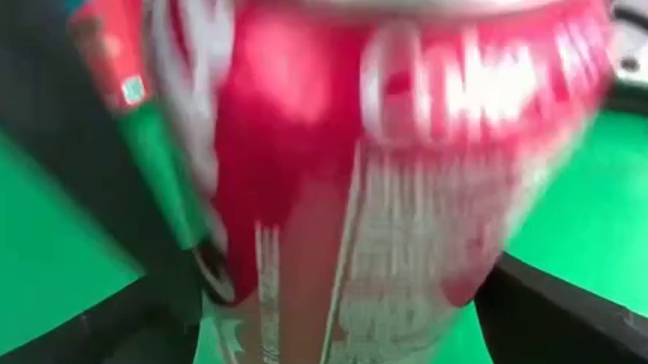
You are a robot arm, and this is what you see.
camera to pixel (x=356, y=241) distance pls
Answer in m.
0.063
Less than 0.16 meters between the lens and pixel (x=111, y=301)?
Yes.
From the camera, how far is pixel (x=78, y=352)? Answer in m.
0.061
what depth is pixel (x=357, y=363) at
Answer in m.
0.087
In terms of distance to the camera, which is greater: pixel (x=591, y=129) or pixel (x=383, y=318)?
pixel (x=591, y=129)
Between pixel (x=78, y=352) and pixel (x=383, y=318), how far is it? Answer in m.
0.044
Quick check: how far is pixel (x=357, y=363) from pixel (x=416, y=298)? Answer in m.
0.022
